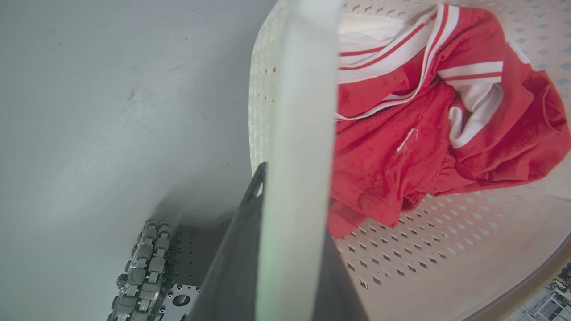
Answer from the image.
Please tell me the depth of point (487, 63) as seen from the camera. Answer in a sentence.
The camera is separated from point (487, 63) by 0.176 m.
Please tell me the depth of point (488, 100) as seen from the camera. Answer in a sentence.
The camera is separated from point (488, 100) by 0.181 m.
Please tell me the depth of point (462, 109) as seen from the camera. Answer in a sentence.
The camera is separated from point (462, 109) by 0.195 m.
